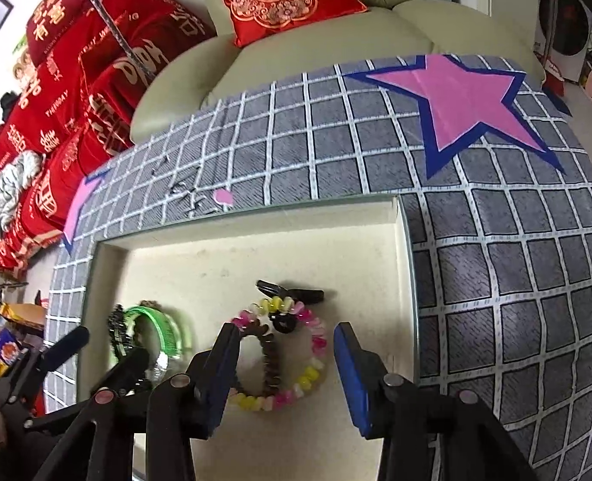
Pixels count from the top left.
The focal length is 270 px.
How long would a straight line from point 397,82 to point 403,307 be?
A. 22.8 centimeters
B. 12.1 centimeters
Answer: A
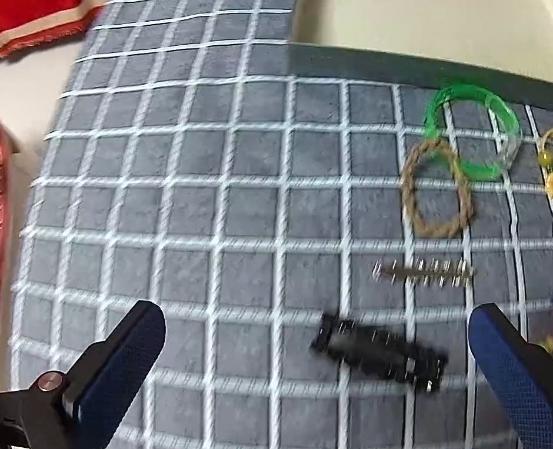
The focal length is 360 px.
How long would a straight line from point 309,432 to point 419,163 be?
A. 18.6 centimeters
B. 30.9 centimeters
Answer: A
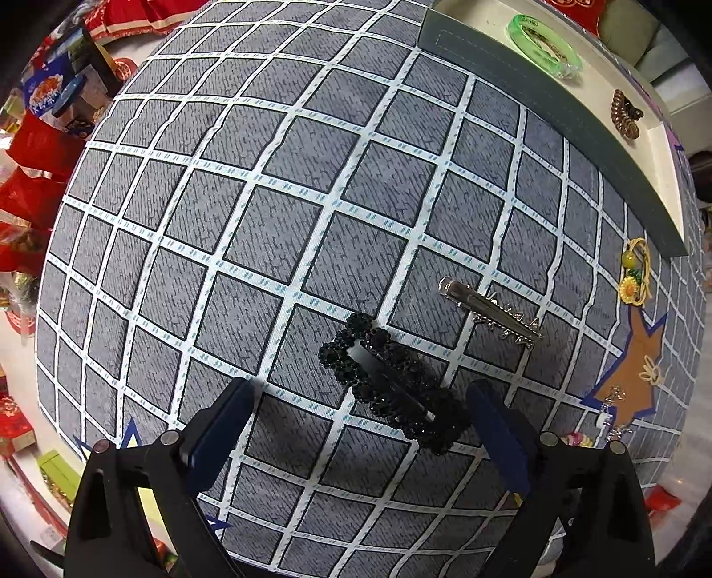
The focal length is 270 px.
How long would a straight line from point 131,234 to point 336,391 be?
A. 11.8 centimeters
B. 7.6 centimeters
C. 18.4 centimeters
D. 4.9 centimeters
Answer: A
